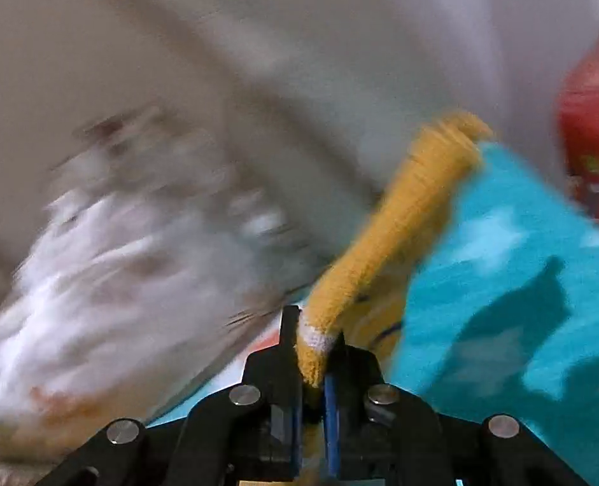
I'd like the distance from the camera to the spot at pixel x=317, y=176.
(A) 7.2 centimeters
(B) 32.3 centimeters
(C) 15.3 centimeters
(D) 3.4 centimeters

B

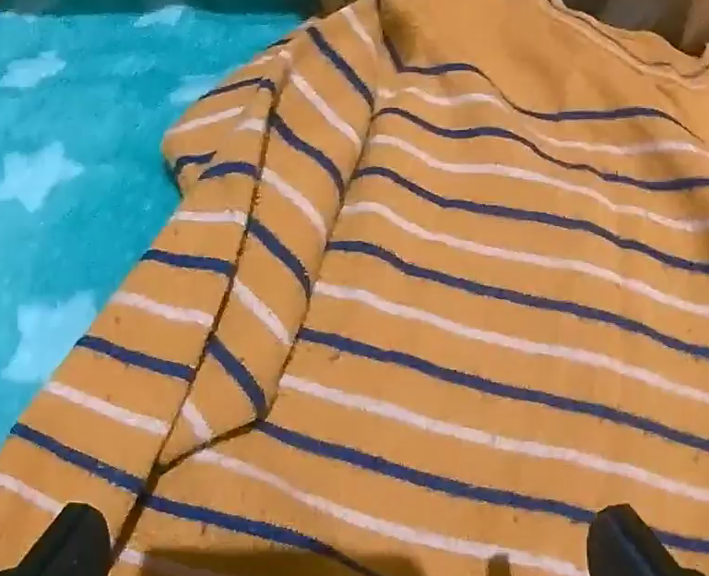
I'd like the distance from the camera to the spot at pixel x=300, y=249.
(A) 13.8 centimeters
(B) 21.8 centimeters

B

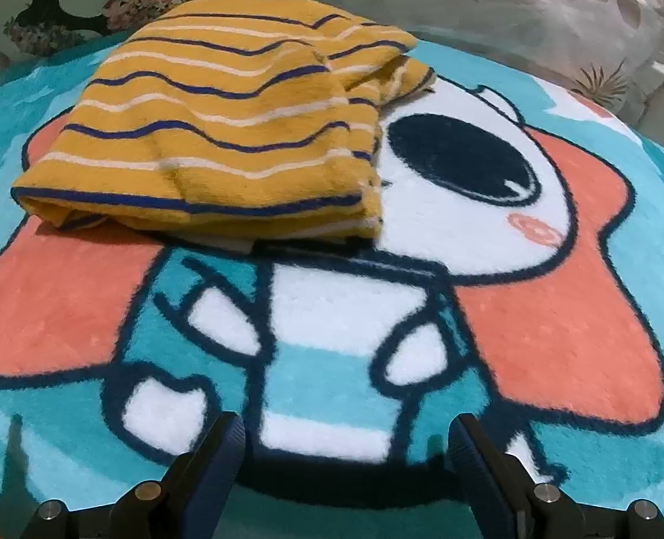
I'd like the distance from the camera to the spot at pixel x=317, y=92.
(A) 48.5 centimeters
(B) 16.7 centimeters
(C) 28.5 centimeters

B

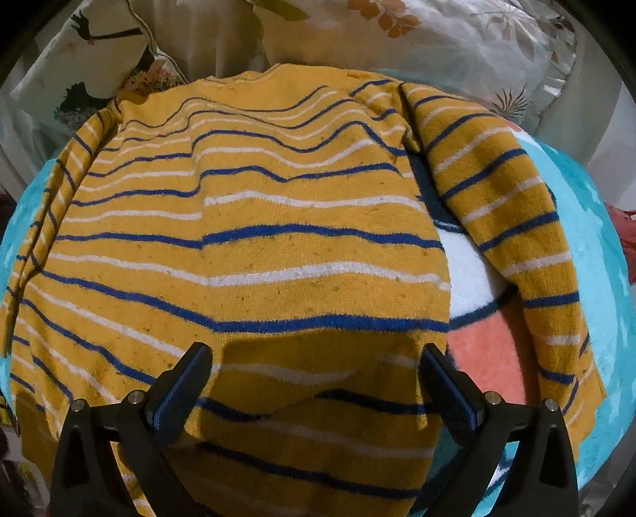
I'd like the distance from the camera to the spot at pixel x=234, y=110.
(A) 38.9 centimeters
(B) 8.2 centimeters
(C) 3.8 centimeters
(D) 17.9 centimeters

D

